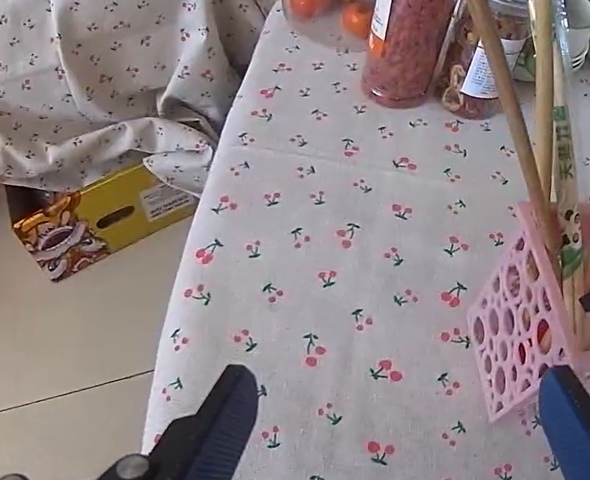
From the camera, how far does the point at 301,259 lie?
276mm

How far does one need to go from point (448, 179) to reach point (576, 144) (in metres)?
0.14

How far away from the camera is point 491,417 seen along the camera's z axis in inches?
8.37

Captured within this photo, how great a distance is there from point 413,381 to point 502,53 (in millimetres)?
181

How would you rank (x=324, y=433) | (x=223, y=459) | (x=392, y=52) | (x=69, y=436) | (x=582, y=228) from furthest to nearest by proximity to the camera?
(x=69, y=436)
(x=392, y=52)
(x=324, y=433)
(x=582, y=228)
(x=223, y=459)

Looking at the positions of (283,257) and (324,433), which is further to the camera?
(283,257)

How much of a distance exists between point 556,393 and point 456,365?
0.15 m

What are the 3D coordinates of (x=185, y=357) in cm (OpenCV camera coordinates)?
(-6.2, 6.2, 24.2)

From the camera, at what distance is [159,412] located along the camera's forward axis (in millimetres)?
227

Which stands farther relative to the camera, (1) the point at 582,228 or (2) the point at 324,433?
(2) the point at 324,433

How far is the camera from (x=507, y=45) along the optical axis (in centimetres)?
28.8

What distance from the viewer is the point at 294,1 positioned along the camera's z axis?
1.294 feet

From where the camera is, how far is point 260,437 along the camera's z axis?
21.7 cm

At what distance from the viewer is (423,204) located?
30.0 cm

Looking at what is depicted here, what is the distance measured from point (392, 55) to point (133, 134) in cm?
34.7

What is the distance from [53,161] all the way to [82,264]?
177 millimetres

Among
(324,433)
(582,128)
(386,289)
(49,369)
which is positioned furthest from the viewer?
(49,369)

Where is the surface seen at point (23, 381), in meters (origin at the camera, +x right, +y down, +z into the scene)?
(-0.390, 0.186, 0.544)

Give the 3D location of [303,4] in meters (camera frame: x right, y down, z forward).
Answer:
(-0.001, -0.218, 0.392)

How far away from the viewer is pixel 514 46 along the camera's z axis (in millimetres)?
291

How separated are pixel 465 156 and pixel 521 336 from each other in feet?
0.59

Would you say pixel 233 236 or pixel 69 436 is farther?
pixel 69 436

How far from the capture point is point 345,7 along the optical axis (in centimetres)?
38.8
